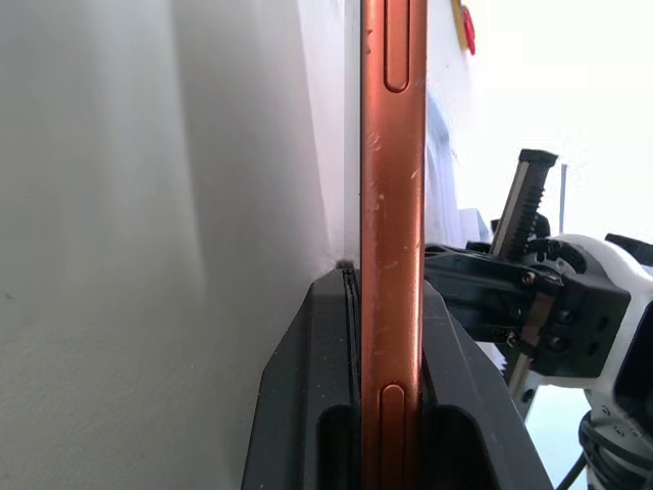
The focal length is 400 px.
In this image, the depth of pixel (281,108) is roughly 130 mm.
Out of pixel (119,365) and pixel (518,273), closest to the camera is pixel (119,365).
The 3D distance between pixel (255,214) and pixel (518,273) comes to 96 mm.
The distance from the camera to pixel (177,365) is 82 mm.
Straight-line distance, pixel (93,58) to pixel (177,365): 62 mm.
